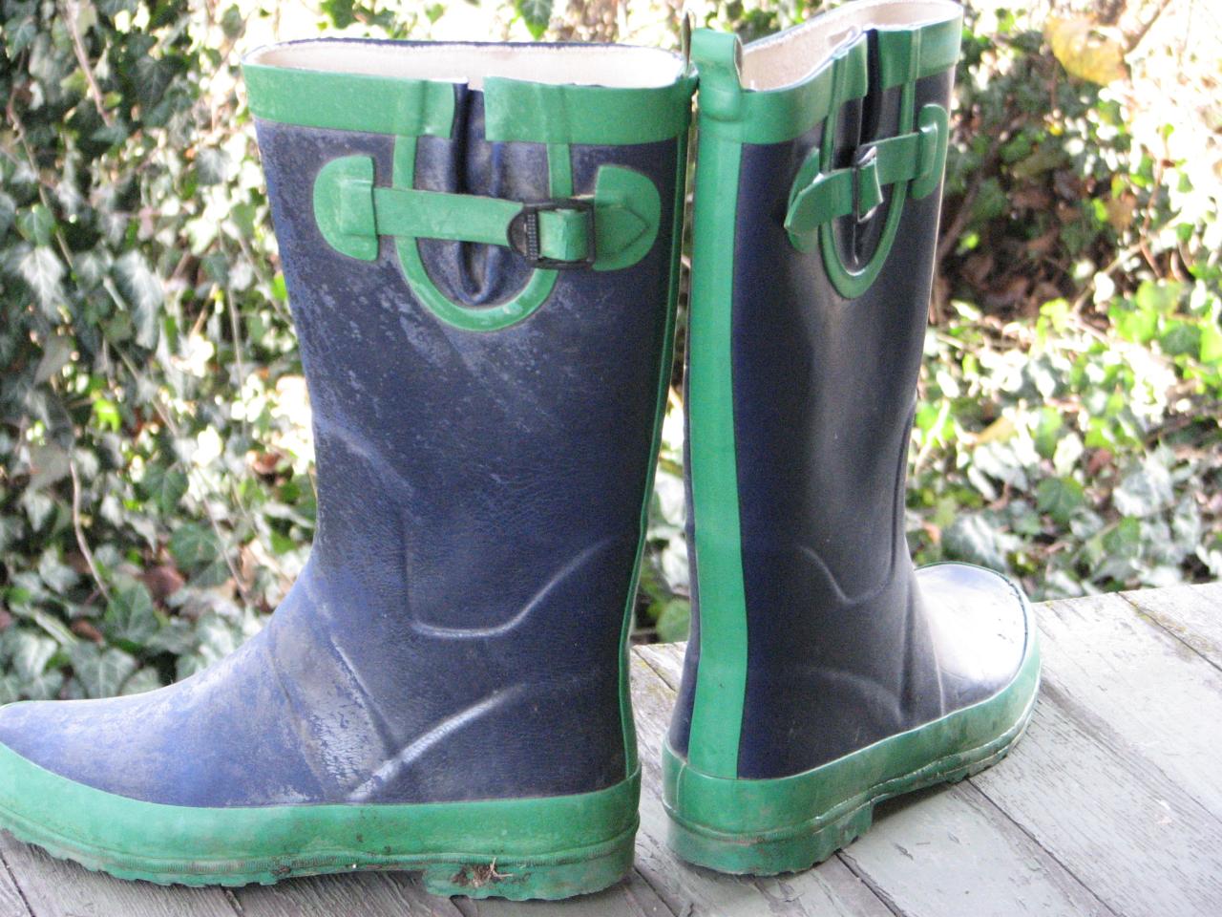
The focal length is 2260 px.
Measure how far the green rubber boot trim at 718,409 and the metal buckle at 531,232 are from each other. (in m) I get 0.118 m.
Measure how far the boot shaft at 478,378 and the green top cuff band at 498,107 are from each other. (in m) I get 0.111 m.
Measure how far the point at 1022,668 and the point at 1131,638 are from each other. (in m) I get 0.130 m.
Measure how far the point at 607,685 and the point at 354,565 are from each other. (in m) I get 0.119 m.
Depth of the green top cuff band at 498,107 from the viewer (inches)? That's 32.7 in.
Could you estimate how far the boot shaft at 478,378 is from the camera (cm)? The depth is 88.1 cm.
